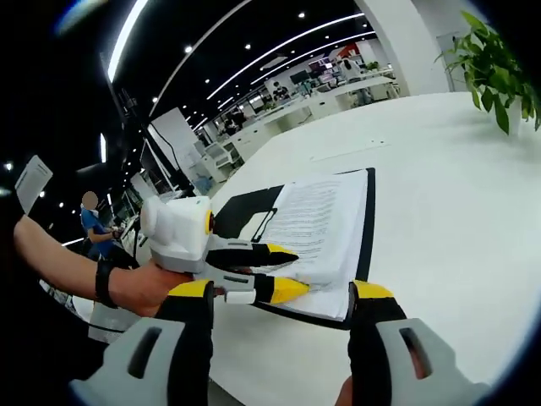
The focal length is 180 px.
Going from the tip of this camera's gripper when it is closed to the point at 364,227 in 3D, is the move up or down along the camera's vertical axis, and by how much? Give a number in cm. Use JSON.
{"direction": "up", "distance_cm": 3.2}

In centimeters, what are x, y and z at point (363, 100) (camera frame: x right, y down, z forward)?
(212.3, -262.0, 344.1)

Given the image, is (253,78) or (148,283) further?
(253,78)

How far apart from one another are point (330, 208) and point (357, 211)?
2.04 inches

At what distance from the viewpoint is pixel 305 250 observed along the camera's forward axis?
0.261 metres

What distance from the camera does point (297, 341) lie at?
16.6 centimetres

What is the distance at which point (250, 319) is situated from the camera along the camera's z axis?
0.221 meters

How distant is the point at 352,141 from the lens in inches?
19.88

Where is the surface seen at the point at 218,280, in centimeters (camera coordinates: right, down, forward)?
(-6.1, 7.6, 16.9)

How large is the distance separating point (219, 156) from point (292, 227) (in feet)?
10.908

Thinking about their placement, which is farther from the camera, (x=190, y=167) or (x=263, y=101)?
(x=263, y=101)

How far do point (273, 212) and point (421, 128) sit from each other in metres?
0.497

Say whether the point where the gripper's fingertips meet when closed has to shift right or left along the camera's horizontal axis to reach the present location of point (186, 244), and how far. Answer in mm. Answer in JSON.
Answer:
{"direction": "left", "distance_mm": 90}

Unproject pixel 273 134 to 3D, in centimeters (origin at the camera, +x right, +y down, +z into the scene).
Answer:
(-5.9, -117.5, 271.2)

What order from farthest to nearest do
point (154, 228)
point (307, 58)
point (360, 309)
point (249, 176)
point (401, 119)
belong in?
point (307, 58)
point (249, 176)
point (401, 119)
point (154, 228)
point (360, 309)

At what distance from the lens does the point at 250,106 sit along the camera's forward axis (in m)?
5.080

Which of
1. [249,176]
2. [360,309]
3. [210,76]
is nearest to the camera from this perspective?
[360,309]

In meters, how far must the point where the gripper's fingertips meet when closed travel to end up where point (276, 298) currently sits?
0.066

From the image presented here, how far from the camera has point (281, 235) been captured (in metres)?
0.319

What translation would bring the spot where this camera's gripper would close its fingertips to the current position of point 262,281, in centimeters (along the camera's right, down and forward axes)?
(-2.0, 1.7, 5.5)

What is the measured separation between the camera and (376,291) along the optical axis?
0.265ft

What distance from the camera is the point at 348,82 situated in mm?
3236

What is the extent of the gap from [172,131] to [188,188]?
169.62 inches

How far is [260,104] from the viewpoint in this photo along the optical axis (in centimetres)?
508.5

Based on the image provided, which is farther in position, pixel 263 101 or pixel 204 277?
pixel 263 101

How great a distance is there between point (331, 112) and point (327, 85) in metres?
1.906

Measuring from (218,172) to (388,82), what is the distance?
11.074 feet
